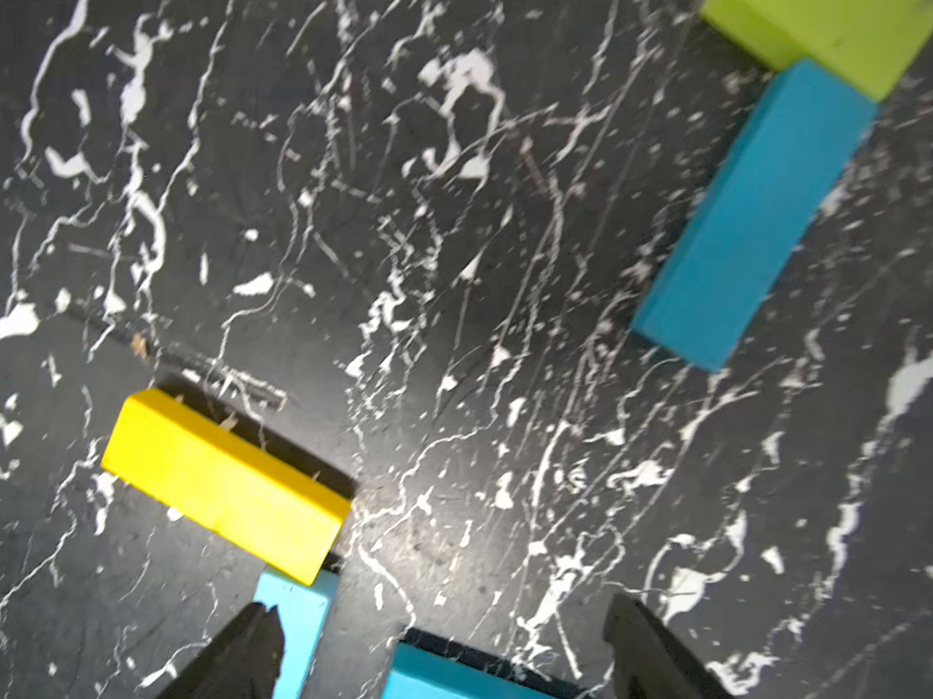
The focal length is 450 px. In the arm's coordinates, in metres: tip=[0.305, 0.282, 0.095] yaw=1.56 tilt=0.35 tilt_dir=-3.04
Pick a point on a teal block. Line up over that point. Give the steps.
Teal block: pixel (301, 602)
Where the gripper would land: (461, 476)
Error right in the image ~ -0.060 m
Error up in the image ~ -0.044 m
Image right, in the arm's axes = (cos(yaw), sin(yaw)) = (cos(1.56), sin(1.56)) = (0.011, 1.000)
Image up, in the arm's axes = (-sin(yaw), cos(yaw)) = (-1.000, 0.011)
Move = error right * image right + error up * image up = -0.060 * (0.011, 1.000) + (-0.044) * (-1.000, 0.011) = (0.043, -0.060) m
Target = tip + move = (0.305, 0.282) + (0.043, -0.060) = (0.348, 0.222) m
Distance to move = sqrt(0.043**2 + (-0.060)**2) = 0.074 m
Lined up to begin with (within 0.02 m)? 0.074 >= 0.02, so no
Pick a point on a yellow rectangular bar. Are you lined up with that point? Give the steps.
Yellow rectangular bar: pixel (190, 463)
Where the gripper would land: (461, 476)
Error right in the image ~ -0.098 m
Error up in the image ~ 0.008 m
Image right, in the arm's axes = (cos(yaw), sin(yaw)) = (cos(1.56), sin(1.56)) = (0.011, 1.000)
Image up, in the arm's axes = (-sin(yaw), cos(yaw)) = (-1.000, 0.011)
Move = error right * image right + error up * image up = -0.098 * (0.011, 1.000) + 0.008 * (-1.000, 0.011) = (-0.009, -0.098) m
Target = tip + move = (0.305, 0.282) + (-0.009, -0.098) = (0.296, 0.184) m
Distance to move = sqrt((-0.009)**2 + (-0.098)**2) = 0.098 m
Lined up (within 0.02 m)? 0.098 >= 0.02, so no
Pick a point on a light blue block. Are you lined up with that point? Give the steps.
Light blue block: pixel (811, 119)
Where the gripper would land: (461, 476)
Error right in the image ~ 0.108 m
Error up in the image ~ 0.115 m
Image right, in the arm's axes = (cos(yaw), sin(yaw)) = (cos(1.56), sin(1.56)) = (0.011, 1.000)
Image up, in the arm's axes = (-sin(yaw), cos(yaw)) = (-1.000, 0.011)
Move = error right * image right + error up * image up = 0.108 * (0.011, 1.000) + 0.115 * (-1.000, 0.011) = (-0.114, 0.109) m
Target = tip + move = (0.305, 0.282) + (-0.114, 0.109) = (0.191, 0.391) m
Distance to move = sqrt((-0.114)**2 + 0.109**2) = 0.158 m
Lined up (within 0.02 m)? 0.158 >= 0.02, so no
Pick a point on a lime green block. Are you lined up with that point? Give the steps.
Lime green block: pixel (848, 13)
Where the gripper would land: (461, 476)
Error right in the image ~ 0.116 m
Error up in the image ~ 0.144 m
Image right, in the arm's axes = (cos(yaw), sin(yaw)) = (cos(1.56), sin(1.56)) = (0.011, 1.000)
Image up, in the arm's axes = (-sin(yaw), cos(yaw)) = (-1.000, 0.011)
Move = error right * image right + error up * image up = 0.116 * (0.011, 1.000) + 0.144 * (-1.000, 0.011) = (-0.143, 0.118) m
Target = tip + move = (0.305, 0.282) + (-0.143, 0.118) = (0.162, 0.400) m
Distance to move = sqrt((-0.143)**2 + 0.118**2) = 0.185 m
Lined up (within 0.02 m)? 0.185 >= 0.02, so no
